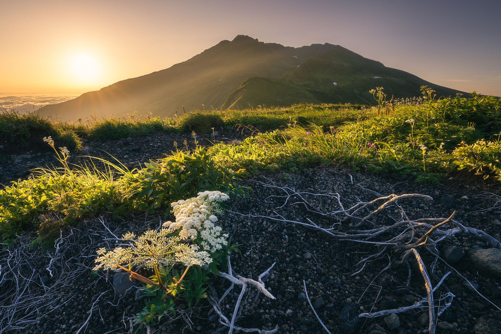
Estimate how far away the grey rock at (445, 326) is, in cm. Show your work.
Edges: (436, 325), (457, 325)
True size ≈ 4.2 cm
Size in pixels = 457 − 436 = 21 px
Focal length ≈ 260 px
Depth = focal length × true size ÷ size in pixels = 260 × 4.2 ÷ 21 = 52.0 cm
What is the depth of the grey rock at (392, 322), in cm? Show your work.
Edges: (389, 314), (394, 329)
True size ≈ 3.2 cm
Size in pixels = √((394 − 389)² + (329 − 314)²) = 16 px
Depth = focal length × true size ÷ size in pixels = 260 × 3.2 ÷ 16 = 52.0 cm
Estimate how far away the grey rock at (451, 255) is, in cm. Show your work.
Edges: (442, 254), (464, 254)
True size ≈ 5.7 cm
Size in pixels = 464 − 442 = 22 px
Depth = focal length × true size ÷ size in pixels = 260 × 5.7 ÷ 22 = 67.4 cm
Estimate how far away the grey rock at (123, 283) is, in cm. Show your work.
Edges: (122, 271), (122, 295)
True size ≈ 5.9 cm
Size in pixels = 295 − 271 = 24 px
Depth = focal length × true size ÷ size in pixels = 260 × 5.9 ÷ 24 = 63.9 cm
